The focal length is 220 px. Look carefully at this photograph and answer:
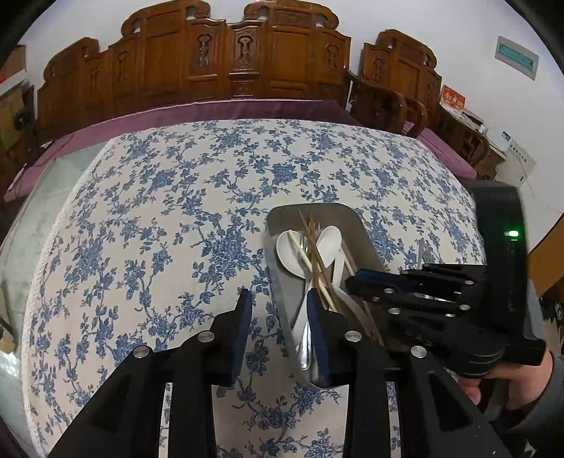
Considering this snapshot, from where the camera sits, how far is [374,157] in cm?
50.5

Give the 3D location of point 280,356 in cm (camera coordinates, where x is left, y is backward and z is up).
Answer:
(0.1, -20.3, -13.3)

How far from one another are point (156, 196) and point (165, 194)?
18mm

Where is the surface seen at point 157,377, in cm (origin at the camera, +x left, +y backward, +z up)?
(4.6, -5.8, -5.4)

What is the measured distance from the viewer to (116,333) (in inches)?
7.23

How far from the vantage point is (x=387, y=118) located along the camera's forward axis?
2.482 ft

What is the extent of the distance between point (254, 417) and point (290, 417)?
0.036 metres

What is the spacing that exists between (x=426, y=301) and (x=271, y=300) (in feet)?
0.557

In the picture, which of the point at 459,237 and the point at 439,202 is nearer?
the point at 459,237

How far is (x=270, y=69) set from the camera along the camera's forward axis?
961mm

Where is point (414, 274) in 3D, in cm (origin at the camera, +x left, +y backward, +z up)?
(-11.6, -16.5, -3.8)

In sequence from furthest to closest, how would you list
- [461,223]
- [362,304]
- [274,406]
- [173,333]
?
[461,223] → [362,304] → [173,333] → [274,406]

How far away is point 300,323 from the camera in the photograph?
0.218 metres

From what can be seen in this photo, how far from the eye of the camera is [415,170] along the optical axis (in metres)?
0.507

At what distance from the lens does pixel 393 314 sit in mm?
122

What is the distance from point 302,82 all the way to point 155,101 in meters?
0.818

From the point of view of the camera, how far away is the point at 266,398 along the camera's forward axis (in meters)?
0.171

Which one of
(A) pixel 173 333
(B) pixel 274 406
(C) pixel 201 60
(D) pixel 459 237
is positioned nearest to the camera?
(B) pixel 274 406

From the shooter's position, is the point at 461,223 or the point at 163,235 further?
the point at 461,223

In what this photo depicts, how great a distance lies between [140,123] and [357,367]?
1139mm

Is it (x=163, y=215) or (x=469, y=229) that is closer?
(x=163, y=215)

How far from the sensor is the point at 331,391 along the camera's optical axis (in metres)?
0.180

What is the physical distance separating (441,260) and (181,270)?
0.416 m
